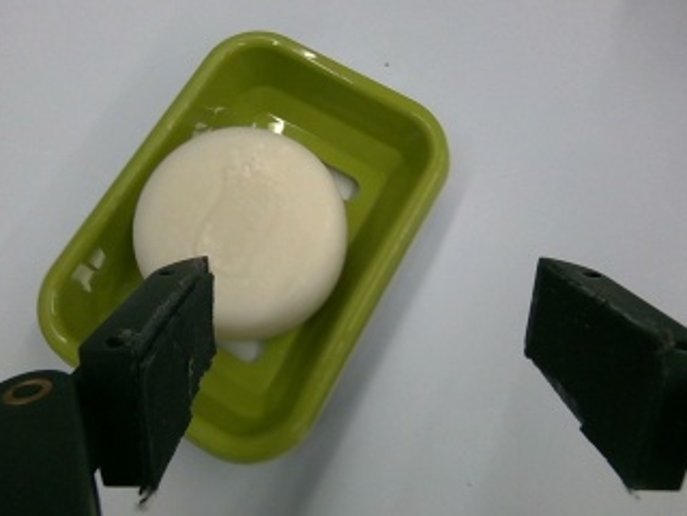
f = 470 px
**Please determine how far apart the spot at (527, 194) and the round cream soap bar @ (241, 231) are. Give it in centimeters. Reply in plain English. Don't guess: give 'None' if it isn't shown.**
Around 12.1 cm.

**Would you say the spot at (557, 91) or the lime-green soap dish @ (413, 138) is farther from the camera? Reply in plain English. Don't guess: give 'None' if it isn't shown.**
It would be the spot at (557, 91).

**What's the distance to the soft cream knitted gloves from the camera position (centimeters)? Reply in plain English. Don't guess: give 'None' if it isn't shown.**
None

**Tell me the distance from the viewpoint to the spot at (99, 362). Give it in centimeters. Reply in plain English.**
Somewhere near 6.5 cm.

